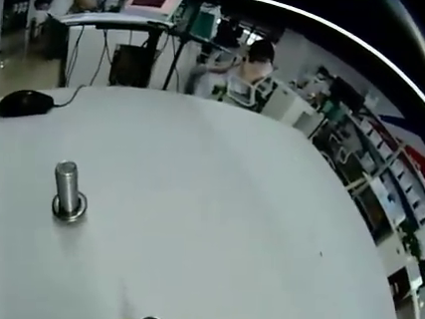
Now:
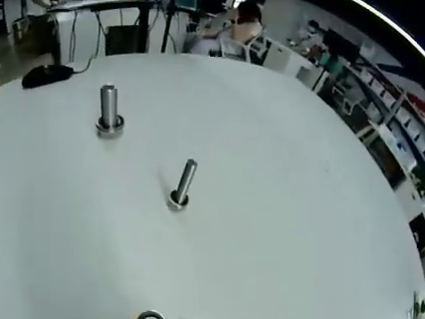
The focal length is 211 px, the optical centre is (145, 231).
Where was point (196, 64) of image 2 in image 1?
[192, 108]
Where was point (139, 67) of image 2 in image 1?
[130, 106]
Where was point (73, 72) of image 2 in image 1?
[53, 105]
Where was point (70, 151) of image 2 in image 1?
[21, 231]
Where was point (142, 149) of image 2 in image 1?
[104, 244]
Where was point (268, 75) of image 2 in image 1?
[272, 126]
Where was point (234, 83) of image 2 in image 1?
[234, 139]
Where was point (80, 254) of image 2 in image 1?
out of view
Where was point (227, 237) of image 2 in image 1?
out of view
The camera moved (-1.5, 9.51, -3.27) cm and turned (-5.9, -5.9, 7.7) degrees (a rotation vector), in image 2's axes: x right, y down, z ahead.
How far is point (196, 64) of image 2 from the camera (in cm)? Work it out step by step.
Same point in image 1: (192, 108)
Lens distortion: too large to triangulate
Depth ≈ 41.6 cm
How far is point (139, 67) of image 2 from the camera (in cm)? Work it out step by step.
Same point in image 1: (130, 106)
Lens distortion: too large to triangulate
Depth ≈ 36.9 cm
